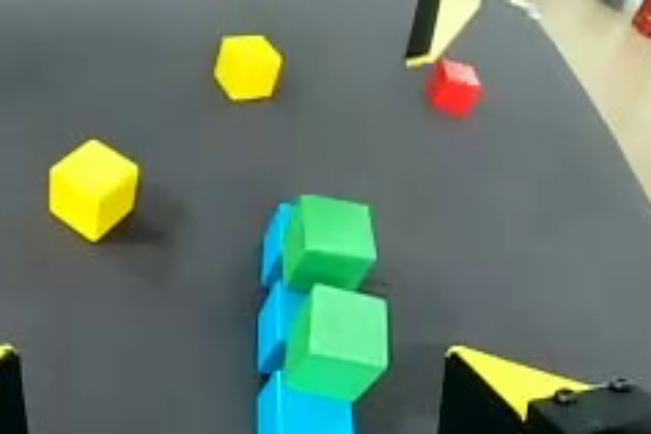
A cursor meant for the yellow cube @ <92, 185> was placed on the red cube @ <451, 89> by mistake. Which direction, as seen in this photo, corrects it: left or right?
a: right b: left
Answer:
b
With y measured upward from the image's bottom edge, is the y of the red cube @ <451, 89> greater than the y of the free blue cube @ <300, 427>?
a: yes b: no
Answer:
a
Listing them right to left as the camera sees them, which should I name first, the free blue cube @ <300, 427> or the red cube @ <451, 89>?
a: the red cube b: the free blue cube
Answer:
a
If a second camera were placed far out along the first camera's view direction, facing back at it, which object would it see as closer, the red cube @ <451, 89> or the free blue cube @ <300, 427>?
a: the free blue cube b: the red cube
Answer:
b
If you number the objects in this photo along a horizontal line so that the yellow cube @ <92, 185> gets a smaller number than the green cube @ <336, 350>, do you start counting from the left or right?
a: right b: left
Answer:
b
Moving your eyes downward from the top of the picture, which do you hit first: the yellow cube @ <92, 185> or the free blue cube @ <300, 427>?
a: the free blue cube b: the yellow cube
Answer:
b
